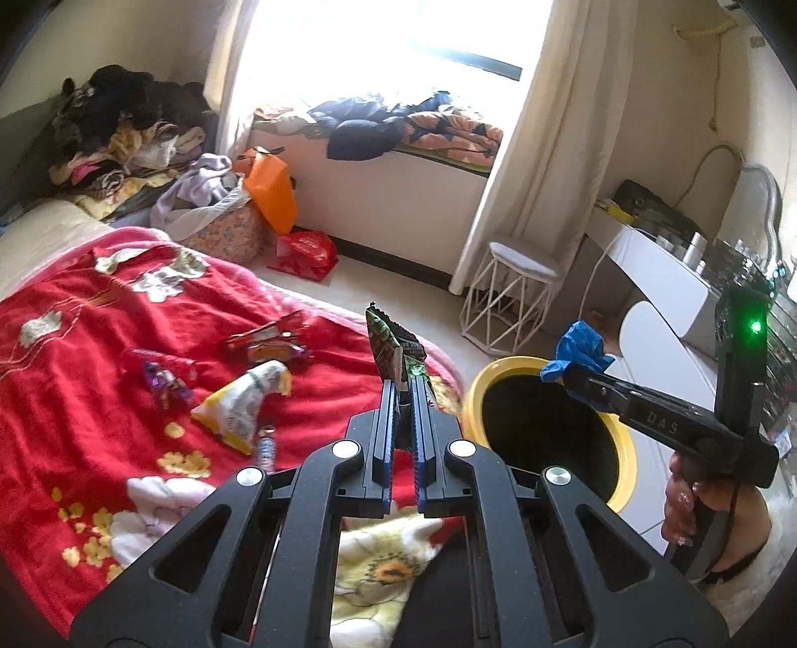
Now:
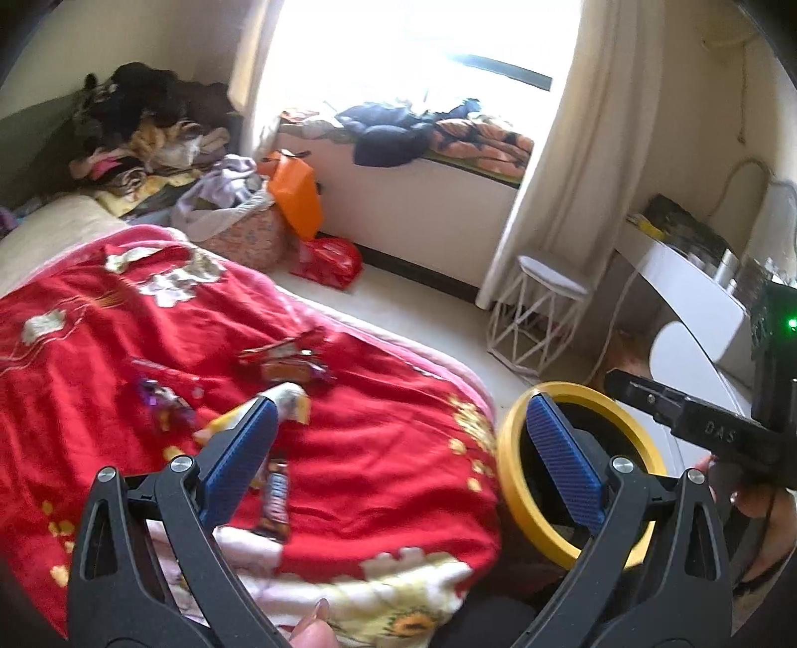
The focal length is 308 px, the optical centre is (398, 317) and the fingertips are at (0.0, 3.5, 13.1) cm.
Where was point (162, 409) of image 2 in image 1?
[162, 389]
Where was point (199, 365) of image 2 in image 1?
[192, 350]
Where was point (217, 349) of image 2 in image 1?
[207, 336]
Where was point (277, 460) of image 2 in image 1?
[265, 427]
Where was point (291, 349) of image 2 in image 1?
[273, 332]
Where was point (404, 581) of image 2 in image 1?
[381, 529]
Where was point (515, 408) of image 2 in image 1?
[476, 381]
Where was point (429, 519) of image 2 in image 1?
[401, 475]
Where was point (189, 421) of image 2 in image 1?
[186, 400]
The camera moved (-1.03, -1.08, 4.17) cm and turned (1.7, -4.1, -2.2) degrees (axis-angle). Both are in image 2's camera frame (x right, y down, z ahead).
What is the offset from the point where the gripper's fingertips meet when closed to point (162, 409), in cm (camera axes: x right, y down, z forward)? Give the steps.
In image 1: (162, 389)
Lens distortion: significant, but it mostly cancels in the depth
With the camera's turn undone = (162, 389) rotated by (-1.7, 4.1, 2.2) degrees = (191, 386)
Disparity in x = 191 - 162 = 29 px
Pixels from centre = 191 - 398 = -207 px
Depth = (focal length * move right - pixels from centre * move ahead) / disparity = (308 * (-1.03) - (-207) * 4.17) / 29 = (-317.24 - (-863.19)) / 29 = 545.95 / 29 = 18.8 cm
Right of the camera: about -19.4 cm
Down from the camera: about 7.5 cm
From the fingertips = (right, down, depth) - fingertips = (-19.4, 7.5, 18.8) - (0.0, 3.5, 13.1) = (-19.4, 4.0, 5.7) cm
Would the fingertips close on that exact spot? no
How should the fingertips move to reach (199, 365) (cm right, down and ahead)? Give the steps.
In image 1: (192, 350)
Lens distortion: too large to triangulate
Depth: about 27.0 cm
Right of the camera: about -20.7 cm
Down from the camera: about 5.0 cm
From the fingertips = (right, down, depth) - fingertips = (-20.7, 5.0, 27.0) - (0.0, 3.5, 13.1) = (-20.7, 1.5, 13.9) cm
Would the fingertips close on that exact spot? no
